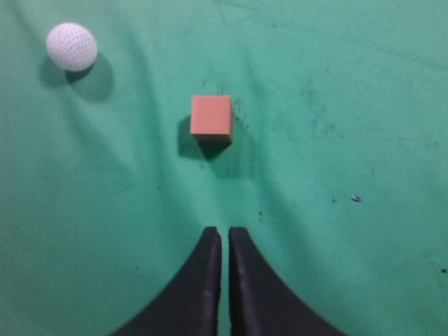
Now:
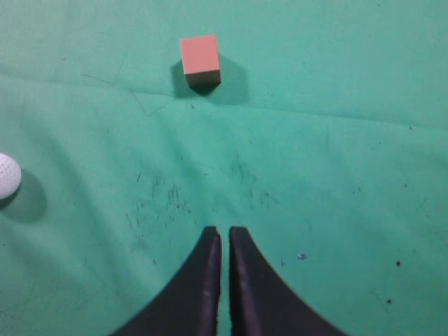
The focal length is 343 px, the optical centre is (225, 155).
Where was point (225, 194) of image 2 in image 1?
[288, 116]
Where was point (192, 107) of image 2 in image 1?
[274, 26]
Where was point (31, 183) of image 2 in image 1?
[103, 66]
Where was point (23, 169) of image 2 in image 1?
[99, 52]
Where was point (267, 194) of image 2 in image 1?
[332, 127]
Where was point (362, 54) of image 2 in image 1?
out of view
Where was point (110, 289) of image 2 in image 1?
[154, 180]
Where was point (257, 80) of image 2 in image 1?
[348, 12]
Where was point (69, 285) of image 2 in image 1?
[115, 167]
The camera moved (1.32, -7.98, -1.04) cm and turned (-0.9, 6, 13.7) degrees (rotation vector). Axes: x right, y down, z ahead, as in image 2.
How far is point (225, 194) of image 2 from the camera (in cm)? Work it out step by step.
Match in image 1: (288, 116)
Lens distortion: small
Corrected for the turn = (288, 116) rotated by (0.9, -6, -13.7) degrees = (240, 102)
Parallax in y = 102 - 194 = -92 px
Pixels from centre = 102 - 155 = -53 px
Depth = (focal length · move down - pixels from centre · move ahead) / parallax = (343 · (-7.98) - (-53) · (-1.04)) / (-92) = (-2737.14 - 55.12) / (-92) = -2792.26 / (-92) = 30.4 cm
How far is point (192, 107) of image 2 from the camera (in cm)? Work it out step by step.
Match in image 1: (274, 26)
Lens distortion: small
Corrected for the turn = (274, 26) rotated by (0.9, -6, -13.7) degrees = (206, 17)
Parallax in y = 17 - 107 = -90 px
Pixels from centre = 17 - 155 = -138 px
Depth = (focal length · move down - pixels from centre · move ahead) / parallax = (343 · (-7.98) - (-138) · (-1.04)) / (-90) = (-2737.14 - 143.52) / (-90) = -2880.66 / (-90) = 32.0 cm
